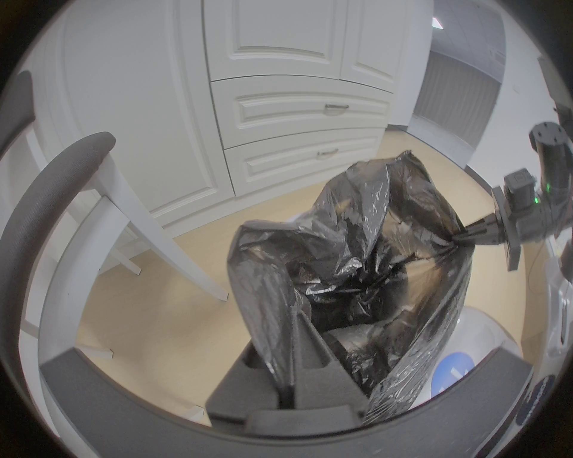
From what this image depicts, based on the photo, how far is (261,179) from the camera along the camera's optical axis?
53.8 cm

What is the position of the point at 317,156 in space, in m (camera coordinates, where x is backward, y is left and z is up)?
(-0.585, -0.126, 0.299)

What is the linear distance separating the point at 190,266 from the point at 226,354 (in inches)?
10.37

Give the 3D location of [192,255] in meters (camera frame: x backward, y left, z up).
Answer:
(-0.483, 0.327, -0.091)

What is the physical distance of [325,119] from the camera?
464mm

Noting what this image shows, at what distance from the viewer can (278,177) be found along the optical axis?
57.1 cm

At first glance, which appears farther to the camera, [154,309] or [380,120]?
[380,120]

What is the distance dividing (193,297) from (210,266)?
113mm

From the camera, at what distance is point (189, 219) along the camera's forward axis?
50.0 cm

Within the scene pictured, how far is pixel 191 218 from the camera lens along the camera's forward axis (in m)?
0.50

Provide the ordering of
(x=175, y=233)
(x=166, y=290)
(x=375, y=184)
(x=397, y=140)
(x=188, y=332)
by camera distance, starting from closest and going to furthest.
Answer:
(x=375, y=184) < (x=188, y=332) < (x=166, y=290) < (x=175, y=233) < (x=397, y=140)

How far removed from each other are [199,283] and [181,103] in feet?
1.32

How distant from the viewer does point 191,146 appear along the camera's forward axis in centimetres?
33.6

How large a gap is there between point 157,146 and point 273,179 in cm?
39.4

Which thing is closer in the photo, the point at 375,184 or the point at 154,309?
the point at 375,184

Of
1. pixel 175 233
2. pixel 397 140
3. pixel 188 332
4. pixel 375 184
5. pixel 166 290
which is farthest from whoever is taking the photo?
pixel 397 140

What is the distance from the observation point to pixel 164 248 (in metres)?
0.18

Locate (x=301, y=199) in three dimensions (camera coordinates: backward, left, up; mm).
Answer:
(-657, -65, 132)

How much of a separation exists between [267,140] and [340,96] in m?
0.31

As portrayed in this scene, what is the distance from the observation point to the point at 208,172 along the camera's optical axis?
41.7 cm

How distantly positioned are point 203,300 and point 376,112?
987 mm

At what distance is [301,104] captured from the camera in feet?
1.27

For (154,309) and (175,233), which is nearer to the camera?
(154,309)
